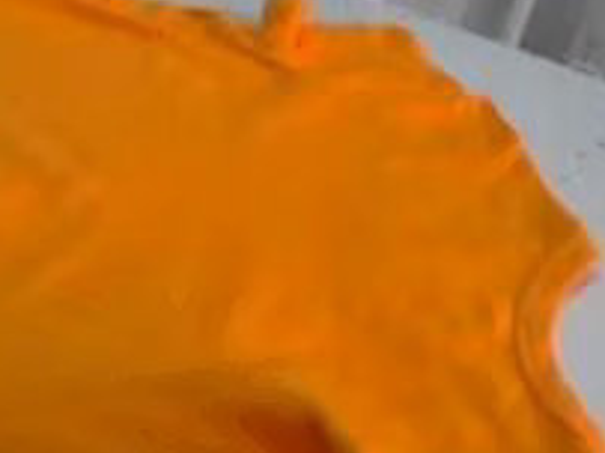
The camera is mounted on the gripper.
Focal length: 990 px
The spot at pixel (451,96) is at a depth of 62.3 centimetres.
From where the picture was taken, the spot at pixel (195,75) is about 56.2 centimetres away.
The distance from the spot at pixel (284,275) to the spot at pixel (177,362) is 7.9 centimetres.
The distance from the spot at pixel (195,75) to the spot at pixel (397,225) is 15.7 centimetres.
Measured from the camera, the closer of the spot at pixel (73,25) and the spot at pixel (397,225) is the spot at pixel (397,225).
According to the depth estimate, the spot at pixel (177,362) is 36.1 centimetres from the camera.
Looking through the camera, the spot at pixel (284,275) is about 42.5 centimetres away.
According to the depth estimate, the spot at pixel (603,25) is 196.6 centimetres from the camera.
